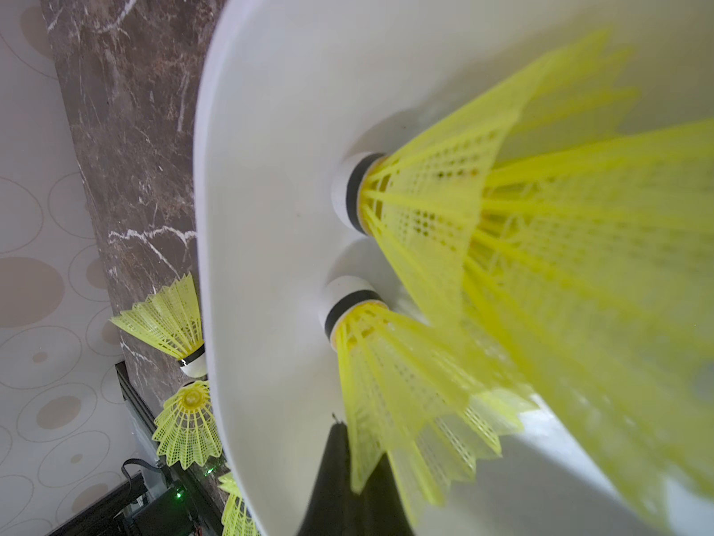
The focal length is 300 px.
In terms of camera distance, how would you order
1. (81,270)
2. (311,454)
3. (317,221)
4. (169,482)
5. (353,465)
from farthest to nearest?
1. (81,270)
2. (169,482)
3. (311,454)
4. (317,221)
5. (353,465)

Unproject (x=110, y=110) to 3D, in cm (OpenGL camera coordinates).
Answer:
(-24.4, 14.5, -29.3)

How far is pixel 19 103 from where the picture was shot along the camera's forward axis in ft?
1.340

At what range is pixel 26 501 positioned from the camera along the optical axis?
0.536m

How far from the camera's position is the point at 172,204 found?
0.825 ft

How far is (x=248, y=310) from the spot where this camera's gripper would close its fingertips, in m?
0.053

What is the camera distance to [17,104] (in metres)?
0.407

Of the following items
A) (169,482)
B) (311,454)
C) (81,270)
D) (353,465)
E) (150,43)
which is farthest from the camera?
(81,270)

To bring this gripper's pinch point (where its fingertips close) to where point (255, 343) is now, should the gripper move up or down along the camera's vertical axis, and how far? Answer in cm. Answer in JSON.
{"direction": "up", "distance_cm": 2.4}

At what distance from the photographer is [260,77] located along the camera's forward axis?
6.5 cm

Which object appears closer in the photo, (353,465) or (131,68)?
(353,465)

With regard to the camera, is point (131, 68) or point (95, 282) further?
point (95, 282)

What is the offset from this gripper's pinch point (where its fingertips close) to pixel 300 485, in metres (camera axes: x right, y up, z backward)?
(-0.023, -0.033, -0.028)

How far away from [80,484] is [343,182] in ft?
2.831

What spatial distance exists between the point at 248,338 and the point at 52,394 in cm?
67.3

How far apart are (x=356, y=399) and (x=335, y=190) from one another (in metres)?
0.062

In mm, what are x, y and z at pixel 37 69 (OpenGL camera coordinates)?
(-446, 259, -413)

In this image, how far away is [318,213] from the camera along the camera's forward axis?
0.350 feet

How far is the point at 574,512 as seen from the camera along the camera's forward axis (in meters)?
0.102

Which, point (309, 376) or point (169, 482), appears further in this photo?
point (169, 482)

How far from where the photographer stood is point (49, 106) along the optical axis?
429 millimetres

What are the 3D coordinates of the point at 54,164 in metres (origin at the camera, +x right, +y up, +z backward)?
(-0.458, 0.146, -0.449)

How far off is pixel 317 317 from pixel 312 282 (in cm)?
1.5

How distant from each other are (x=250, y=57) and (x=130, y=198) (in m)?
0.332

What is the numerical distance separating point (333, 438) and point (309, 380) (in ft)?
0.158

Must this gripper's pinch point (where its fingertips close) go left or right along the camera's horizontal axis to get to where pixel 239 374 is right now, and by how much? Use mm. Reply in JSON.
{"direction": "left", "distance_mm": 43}

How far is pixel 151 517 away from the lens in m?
0.390
